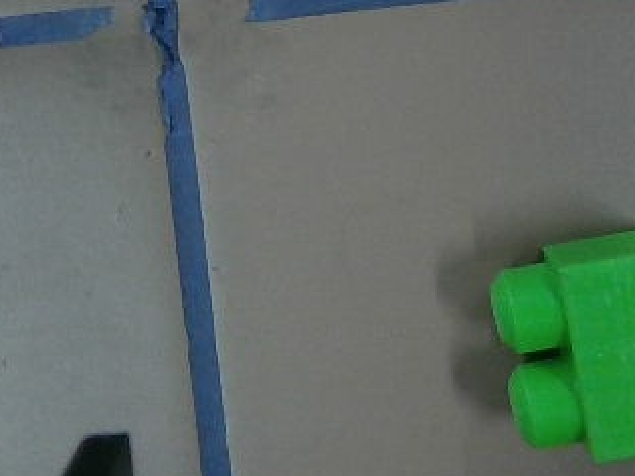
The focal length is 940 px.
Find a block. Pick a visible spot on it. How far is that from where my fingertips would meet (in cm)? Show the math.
Where the fingertips would meet: pixel (415, 452), depth ≈ 16.0 cm
Block: pixel (599, 327), depth ≈ 28.5 cm
Ahead = object depth - fingertip depth = 28.5 - 16.0 = 12.5 cm
Right of the fingertips ≈ 6.5 cm
Down from the fingertips ≈ 0.7 cm
Total distance = √(ahead² + right² + down²) = √(12.5² + 6.5² + 0.7²) = 14.1 cm
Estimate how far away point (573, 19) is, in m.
0.31
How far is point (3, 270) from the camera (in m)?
0.32
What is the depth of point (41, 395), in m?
0.33
